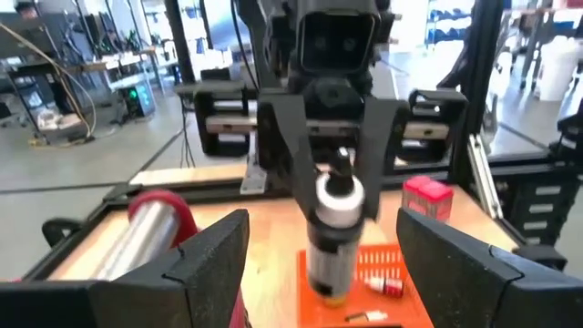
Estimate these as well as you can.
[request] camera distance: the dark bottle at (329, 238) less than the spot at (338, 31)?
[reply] Yes.
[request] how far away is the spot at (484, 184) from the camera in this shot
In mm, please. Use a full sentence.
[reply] The distance from the camera to the spot at (484, 184) is 515mm.
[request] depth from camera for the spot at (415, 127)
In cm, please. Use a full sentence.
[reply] Looking through the camera, the spot at (415, 127) is about 21cm away.
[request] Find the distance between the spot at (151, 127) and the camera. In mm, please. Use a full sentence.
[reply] From the viewpoint of this photo, the spot at (151, 127) is 3819mm away.
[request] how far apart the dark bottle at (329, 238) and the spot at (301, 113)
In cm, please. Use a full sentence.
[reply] The dark bottle at (329, 238) and the spot at (301, 113) sit about 8cm from each other.
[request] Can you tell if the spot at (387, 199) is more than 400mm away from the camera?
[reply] Yes.
